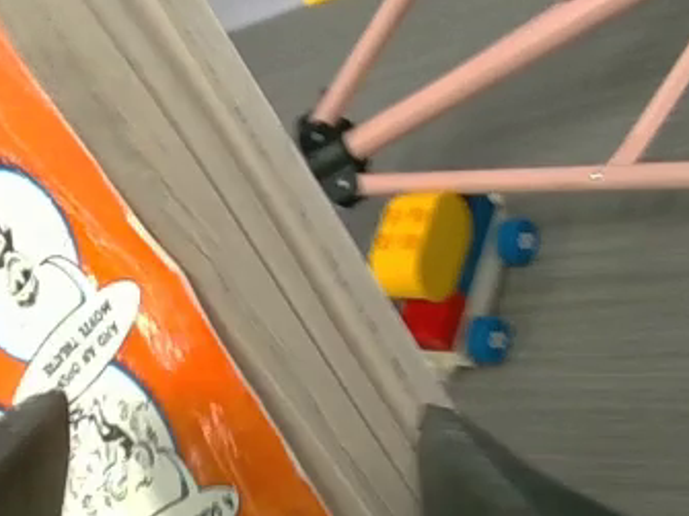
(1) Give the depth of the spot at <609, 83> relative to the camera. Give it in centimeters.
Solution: 57.2 cm from the camera.
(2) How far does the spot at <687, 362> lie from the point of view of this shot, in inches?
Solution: The depth is 17.9 in.
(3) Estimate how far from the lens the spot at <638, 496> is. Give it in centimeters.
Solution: Estimated at 43.5 cm.
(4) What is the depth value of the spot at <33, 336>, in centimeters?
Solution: Around 17.1 cm.
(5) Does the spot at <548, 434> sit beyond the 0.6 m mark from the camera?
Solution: no
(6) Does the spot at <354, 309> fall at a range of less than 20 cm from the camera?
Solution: yes
